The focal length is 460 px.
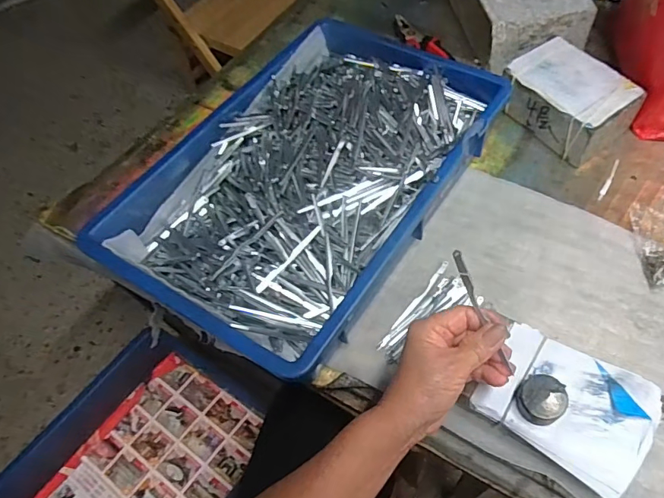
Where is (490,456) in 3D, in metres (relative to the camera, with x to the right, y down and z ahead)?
(0.140, 0.184, 0.374)

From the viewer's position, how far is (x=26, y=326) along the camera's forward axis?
1110mm

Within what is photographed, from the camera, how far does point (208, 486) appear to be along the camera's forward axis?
2.146 ft

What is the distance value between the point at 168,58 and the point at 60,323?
0.887 meters

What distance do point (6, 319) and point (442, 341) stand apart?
109.1cm

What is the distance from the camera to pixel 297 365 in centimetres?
38.8

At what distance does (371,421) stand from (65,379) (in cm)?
95.4

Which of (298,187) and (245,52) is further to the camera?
(245,52)

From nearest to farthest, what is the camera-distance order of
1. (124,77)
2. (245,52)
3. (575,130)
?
(575,130), (245,52), (124,77)

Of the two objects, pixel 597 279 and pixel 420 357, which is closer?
pixel 420 357

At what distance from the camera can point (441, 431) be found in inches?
15.72

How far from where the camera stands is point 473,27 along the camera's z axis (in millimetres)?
643

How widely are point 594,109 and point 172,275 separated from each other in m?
0.501

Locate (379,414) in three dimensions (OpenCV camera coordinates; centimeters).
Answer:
(3.5, 11.7, 31.3)

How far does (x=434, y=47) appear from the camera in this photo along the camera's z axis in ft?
2.181

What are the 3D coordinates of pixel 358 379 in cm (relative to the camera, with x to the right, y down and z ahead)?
(2.7, 12.8, 43.5)

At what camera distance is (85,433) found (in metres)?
0.703

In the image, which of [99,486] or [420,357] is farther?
[99,486]

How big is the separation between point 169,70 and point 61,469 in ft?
4.121

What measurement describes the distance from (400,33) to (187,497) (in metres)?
0.729

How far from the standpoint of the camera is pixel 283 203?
0.515 metres

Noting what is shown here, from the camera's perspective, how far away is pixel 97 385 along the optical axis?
0.702 meters

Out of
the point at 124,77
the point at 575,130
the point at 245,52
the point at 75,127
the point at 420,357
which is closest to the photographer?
the point at 420,357
